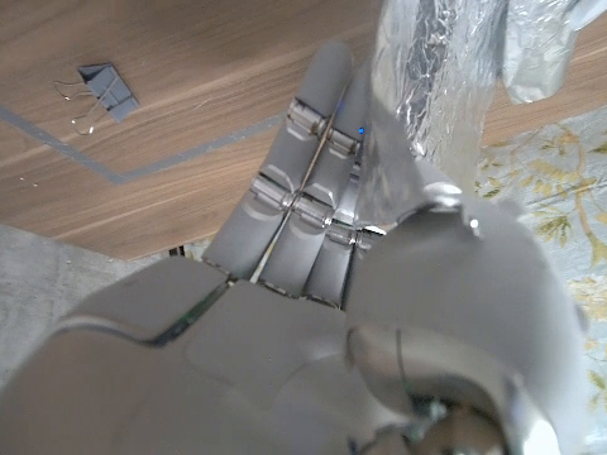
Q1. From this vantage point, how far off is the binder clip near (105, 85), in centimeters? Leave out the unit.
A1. 33.9

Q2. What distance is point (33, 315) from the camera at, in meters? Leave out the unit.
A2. 0.519

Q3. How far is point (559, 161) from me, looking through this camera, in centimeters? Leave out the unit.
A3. 48.6

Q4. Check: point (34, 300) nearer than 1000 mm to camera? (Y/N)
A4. Y

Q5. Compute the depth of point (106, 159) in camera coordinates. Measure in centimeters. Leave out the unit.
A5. 45.1

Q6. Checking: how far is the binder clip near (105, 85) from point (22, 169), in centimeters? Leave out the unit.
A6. 21.2

